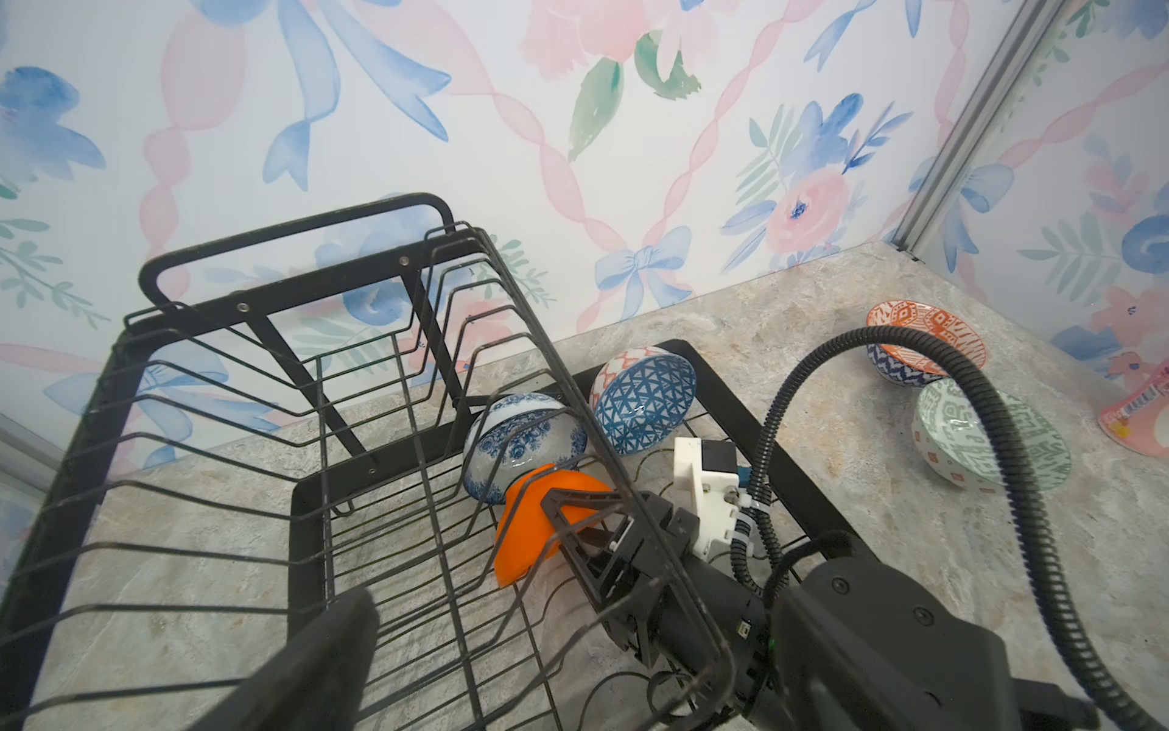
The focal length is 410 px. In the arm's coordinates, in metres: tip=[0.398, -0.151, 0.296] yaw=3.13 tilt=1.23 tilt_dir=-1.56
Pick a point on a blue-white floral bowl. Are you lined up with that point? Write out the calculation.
Blue-white floral bowl: at (545, 443)
Where the gripper would land, going straight down: below the picture
Error right in the picture ~ -0.039 m
Error up in the picture ~ 0.218 m
Picture right, in the arm's axes = (cos(yaw), sin(yaw)) = (cos(3.13), sin(3.13)) = (-1.000, 0.012)
Picture up, in the arm's axes = (-sin(yaw), cos(yaw)) = (-0.012, -1.000)
Move = error right * picture right + error up * picture up = -0.039 * (-1.000, 0.012) + 0.218 * (-0.012, -1.000) = (0.036, -0.218) m
Goal = tip + move = (0.398, -0.151) + (0.036, -0.218) = (0.434, -0.369) m
Length of the move = sqrt(0.036**2 + (-0.218)**2) = 0.221 m
Lined up (within 0.02 m)? 0.221 >= 0.02, so no
